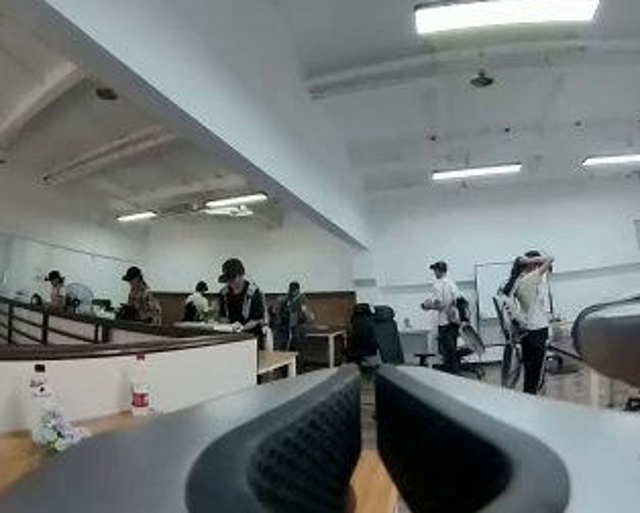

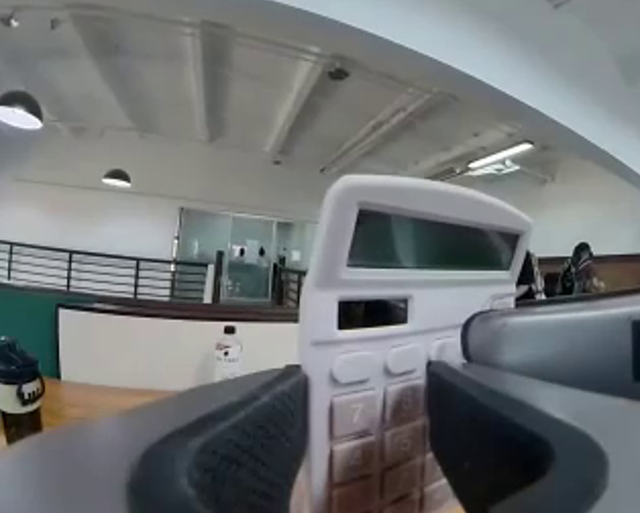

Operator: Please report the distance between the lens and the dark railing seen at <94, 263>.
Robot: 16.6 ft
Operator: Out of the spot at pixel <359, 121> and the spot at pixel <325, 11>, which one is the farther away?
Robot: the spot at pixel <359, 121>
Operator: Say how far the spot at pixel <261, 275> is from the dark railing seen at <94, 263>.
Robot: 10.2 ft
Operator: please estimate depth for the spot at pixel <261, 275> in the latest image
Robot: 19.4 ft
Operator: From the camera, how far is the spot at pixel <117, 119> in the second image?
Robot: 14.6 ft
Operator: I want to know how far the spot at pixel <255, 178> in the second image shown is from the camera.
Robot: 18.7 ft
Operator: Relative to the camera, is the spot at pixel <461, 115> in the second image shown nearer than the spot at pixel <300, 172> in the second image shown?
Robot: yes
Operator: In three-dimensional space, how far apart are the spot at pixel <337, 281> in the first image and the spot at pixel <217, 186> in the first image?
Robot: 8.5 ft
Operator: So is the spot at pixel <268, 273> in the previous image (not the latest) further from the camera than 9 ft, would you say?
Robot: yes
